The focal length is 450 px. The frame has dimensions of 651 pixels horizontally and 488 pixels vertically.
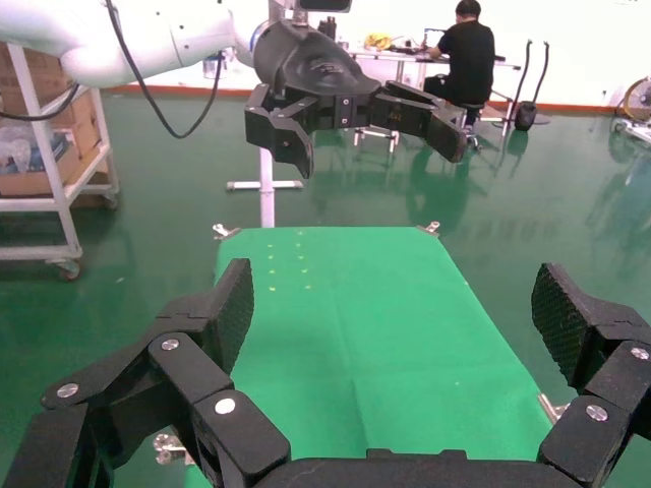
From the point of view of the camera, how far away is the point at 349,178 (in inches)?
137.50

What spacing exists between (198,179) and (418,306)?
242.3 cm

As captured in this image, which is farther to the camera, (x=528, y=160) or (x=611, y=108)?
(x=611, y=108)

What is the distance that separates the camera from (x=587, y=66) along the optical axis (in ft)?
15.767

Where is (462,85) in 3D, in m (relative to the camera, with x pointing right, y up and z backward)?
(1.207, 1.394, -3.816)

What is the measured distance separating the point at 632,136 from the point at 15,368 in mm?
5512

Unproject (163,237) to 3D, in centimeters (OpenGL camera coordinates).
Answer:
(-85.4, 3.5, -244.6)

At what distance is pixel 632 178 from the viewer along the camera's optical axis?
3601 mm

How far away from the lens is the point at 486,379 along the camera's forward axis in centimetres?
80.7

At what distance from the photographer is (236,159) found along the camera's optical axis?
3433 mm

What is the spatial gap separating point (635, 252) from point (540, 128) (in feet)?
8.079

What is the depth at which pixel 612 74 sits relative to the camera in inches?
190.96

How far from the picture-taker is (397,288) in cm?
104.4

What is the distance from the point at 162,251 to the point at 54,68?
91.6cm

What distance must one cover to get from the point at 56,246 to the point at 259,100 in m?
2.051

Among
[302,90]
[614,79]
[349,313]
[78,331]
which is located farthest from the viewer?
[614,79]

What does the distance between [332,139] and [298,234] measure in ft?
10.206

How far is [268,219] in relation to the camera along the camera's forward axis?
2058mm

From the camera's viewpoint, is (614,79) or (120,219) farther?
(614,79)

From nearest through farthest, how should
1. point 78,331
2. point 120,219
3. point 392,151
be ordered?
point 78,331 < point 120,219 < point 392,151

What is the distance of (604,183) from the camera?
3.511m

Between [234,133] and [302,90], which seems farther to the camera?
[234,133]

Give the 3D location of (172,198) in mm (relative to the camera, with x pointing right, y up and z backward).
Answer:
(-937, 279, -2841)
